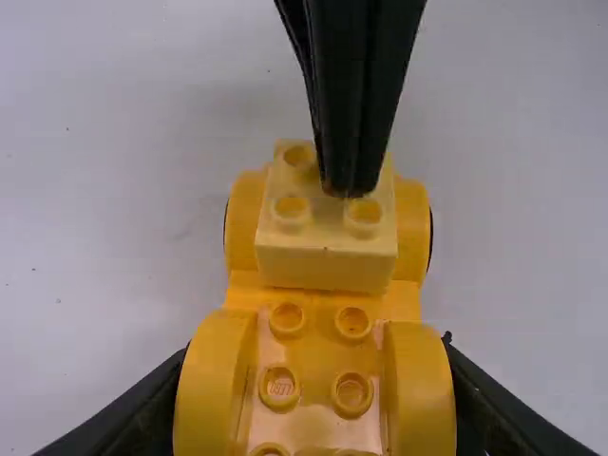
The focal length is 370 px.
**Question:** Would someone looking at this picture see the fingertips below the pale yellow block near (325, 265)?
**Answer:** yes

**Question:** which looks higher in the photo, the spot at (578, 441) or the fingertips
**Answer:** the fingertips

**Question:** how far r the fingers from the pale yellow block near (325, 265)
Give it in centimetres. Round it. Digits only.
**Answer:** 3

